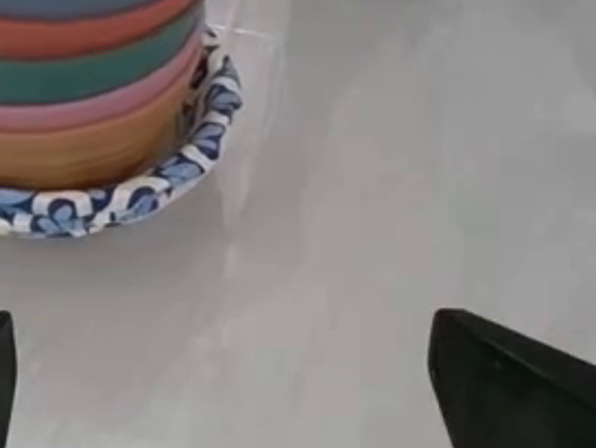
Q1. Which is the more distant of point [398, 385] and point [256, 199]?
A1. Point [256, 199] is farther.

Q2. Let me know the depth of point [592, 298].
A2. It's 37.2cm away.

Q3. I want to know how far point [326, 136] is from the camera.
A3. Approximately 42.1cm.

Q4. What's the camera depth reading for point [511, 243]?
A4. Depth: 38.8cm.

